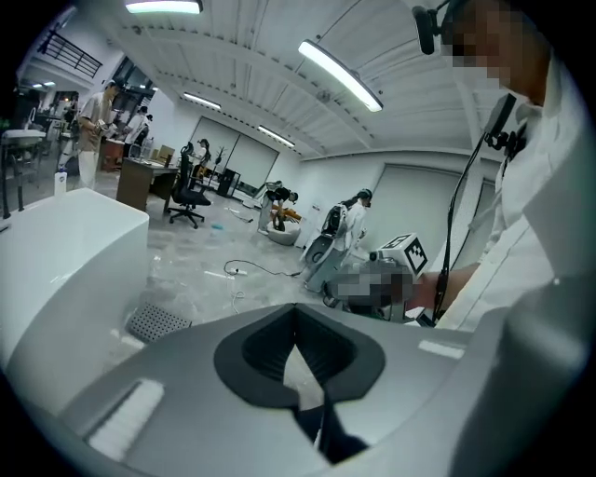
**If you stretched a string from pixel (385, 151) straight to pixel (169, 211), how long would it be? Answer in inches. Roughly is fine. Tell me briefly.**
The estimated distance from pixel (169, 211) to pixel (385, 151) is 166 in.

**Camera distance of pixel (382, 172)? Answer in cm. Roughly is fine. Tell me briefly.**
The distance between the lens and pixel (382, 172) is 243 cm.

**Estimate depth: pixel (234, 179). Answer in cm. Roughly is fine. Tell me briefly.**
Pixel (234, 179) sits 493 cm from the camera.

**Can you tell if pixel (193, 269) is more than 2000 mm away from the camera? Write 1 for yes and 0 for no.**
0

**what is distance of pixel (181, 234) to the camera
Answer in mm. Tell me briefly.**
Pixel (181, 234) has a depth from the camera of 1630 mm.

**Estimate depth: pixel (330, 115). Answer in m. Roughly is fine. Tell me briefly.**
Pixel (330, 115) is at a depth of 2.29 m.

